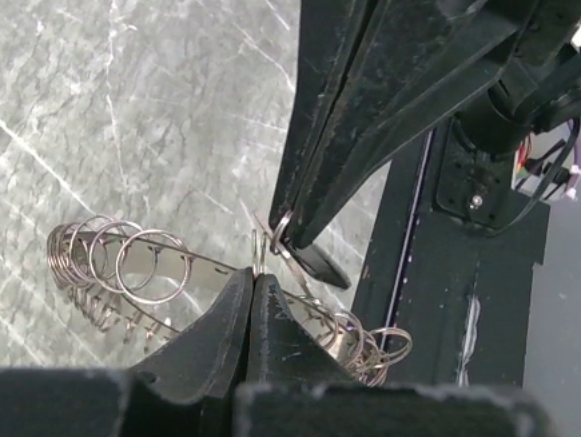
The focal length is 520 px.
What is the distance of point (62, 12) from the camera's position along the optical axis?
0.495 metres

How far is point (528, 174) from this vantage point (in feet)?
1.679

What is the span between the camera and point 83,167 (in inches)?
17.16

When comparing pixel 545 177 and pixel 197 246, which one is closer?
pixel 197 246

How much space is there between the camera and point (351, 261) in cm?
44.9

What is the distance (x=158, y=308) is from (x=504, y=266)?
0.992ft

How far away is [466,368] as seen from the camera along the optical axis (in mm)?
425

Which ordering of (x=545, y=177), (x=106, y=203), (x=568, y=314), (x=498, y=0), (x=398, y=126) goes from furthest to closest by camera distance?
(x=545, y=177), (x=568, y=314), (x=106, y=203), (x=398, y=126), (x=498, y=0)

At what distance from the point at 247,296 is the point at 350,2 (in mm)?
67

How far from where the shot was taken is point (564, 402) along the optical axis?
43.0cm

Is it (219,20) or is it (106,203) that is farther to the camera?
(219,20)

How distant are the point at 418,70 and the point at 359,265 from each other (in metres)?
0.353

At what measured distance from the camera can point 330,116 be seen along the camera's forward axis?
0.121 meters

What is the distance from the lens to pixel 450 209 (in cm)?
47.9

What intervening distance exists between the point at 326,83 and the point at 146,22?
45.2cm

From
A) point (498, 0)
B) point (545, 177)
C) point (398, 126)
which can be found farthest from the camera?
point (545, 177)

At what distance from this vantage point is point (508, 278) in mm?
466

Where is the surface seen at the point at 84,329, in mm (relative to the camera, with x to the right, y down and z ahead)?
(-153, 83, 384)

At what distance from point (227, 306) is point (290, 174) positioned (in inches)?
1.53

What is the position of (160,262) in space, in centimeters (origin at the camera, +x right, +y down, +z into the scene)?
(-10.3, 3.5, 41.4)

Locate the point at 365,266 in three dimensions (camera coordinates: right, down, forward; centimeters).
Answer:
(6.4, 4.1, 45.0)

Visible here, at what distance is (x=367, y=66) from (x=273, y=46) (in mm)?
444

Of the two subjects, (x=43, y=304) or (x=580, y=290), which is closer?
(x=43, y=304)
